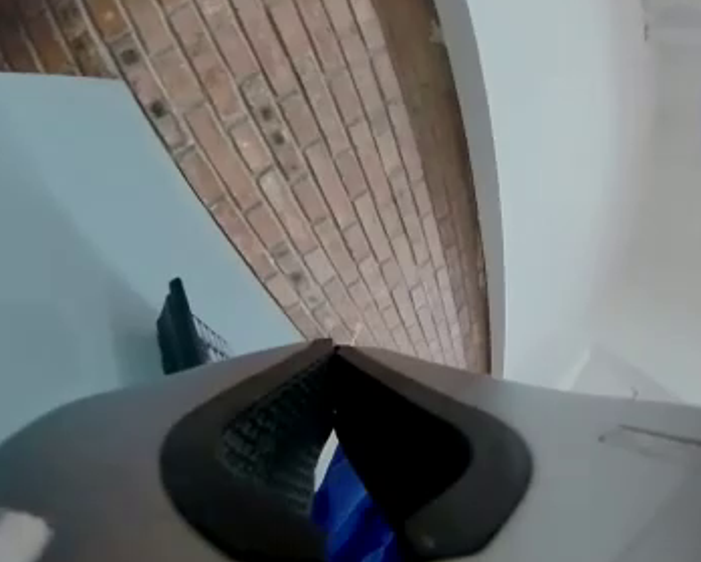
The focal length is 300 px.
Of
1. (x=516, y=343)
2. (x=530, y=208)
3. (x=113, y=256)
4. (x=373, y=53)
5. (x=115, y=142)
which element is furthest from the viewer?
(x=516, y=343)

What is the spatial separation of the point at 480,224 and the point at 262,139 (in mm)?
754

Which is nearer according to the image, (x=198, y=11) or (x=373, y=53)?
(x=198, y=11)

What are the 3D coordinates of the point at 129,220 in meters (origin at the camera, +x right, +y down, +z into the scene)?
(-0.213, -0.048, 0.249)

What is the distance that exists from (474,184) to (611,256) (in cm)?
150.5

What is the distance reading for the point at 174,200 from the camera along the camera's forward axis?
415 mm

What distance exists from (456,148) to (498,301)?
0.670m

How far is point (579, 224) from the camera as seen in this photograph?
3.761 feet

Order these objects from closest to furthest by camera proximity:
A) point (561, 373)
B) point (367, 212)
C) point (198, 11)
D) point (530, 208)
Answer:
point (198, 11) < point (367, 212) < point (530, 208) < point (561, 373)

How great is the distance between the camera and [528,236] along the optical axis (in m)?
0.973

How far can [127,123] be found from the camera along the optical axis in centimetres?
32.9

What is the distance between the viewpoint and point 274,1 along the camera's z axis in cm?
39.9

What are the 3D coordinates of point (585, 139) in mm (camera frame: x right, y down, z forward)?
(863, -453, 870)

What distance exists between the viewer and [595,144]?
0.919 metres

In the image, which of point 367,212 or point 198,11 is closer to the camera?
point 198,11

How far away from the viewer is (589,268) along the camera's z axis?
4.847 feet

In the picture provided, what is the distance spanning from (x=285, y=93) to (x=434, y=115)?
1.341 feet

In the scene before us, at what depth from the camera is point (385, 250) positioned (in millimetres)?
886

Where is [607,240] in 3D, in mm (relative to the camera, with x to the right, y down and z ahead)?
(1455, -144, 1458)

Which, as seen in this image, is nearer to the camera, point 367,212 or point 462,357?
point 367,212

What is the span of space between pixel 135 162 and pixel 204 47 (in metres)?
0.279

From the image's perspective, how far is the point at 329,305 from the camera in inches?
35.39

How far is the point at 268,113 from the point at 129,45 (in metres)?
0.295
